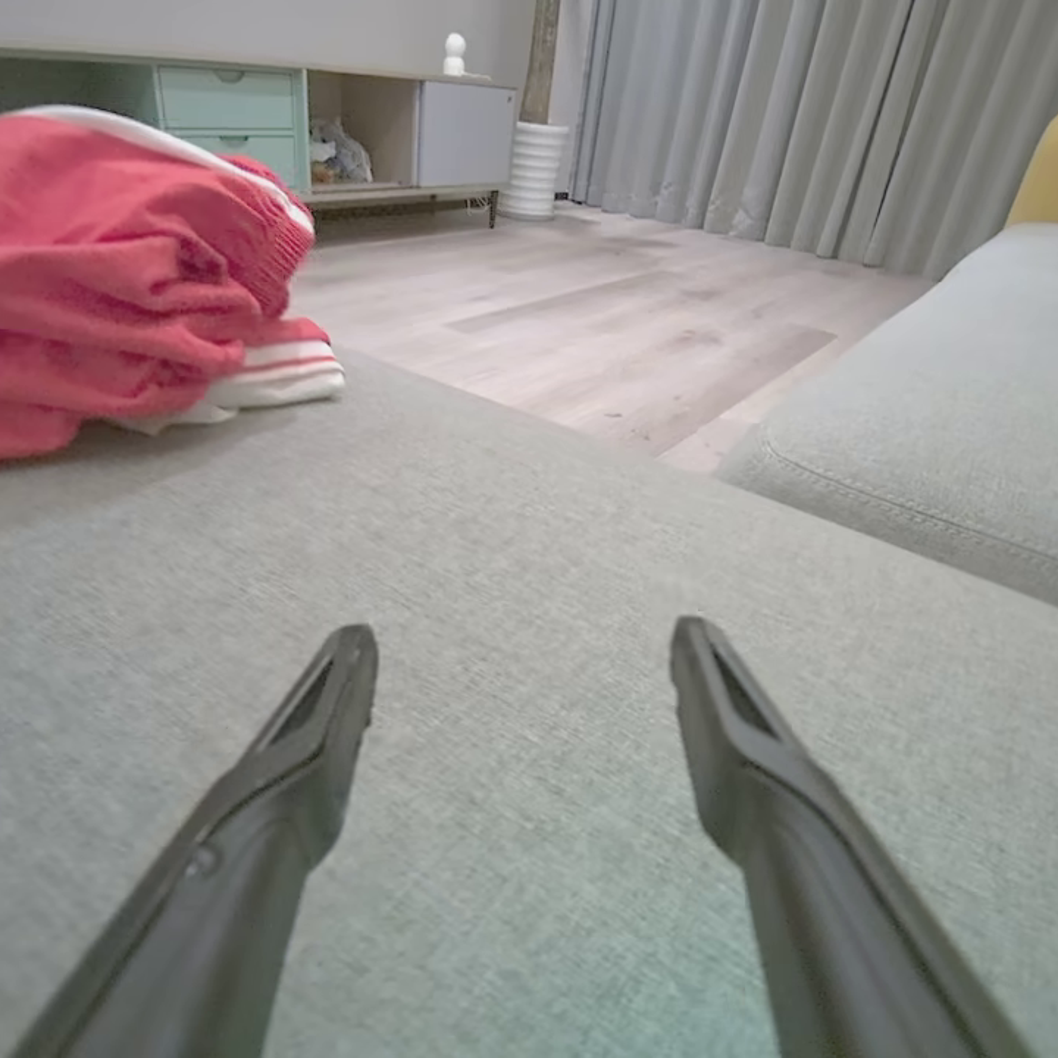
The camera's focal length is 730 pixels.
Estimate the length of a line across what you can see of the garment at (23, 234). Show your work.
Actual size ≈ 12.0 cm
Edge pixels: (0, 117), (66, 443)
Apparent size = √((66 - 0)² + (443 - 117)²) = 333 px
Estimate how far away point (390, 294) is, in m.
1.964
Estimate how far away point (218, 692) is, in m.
0.184
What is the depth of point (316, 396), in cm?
35.6
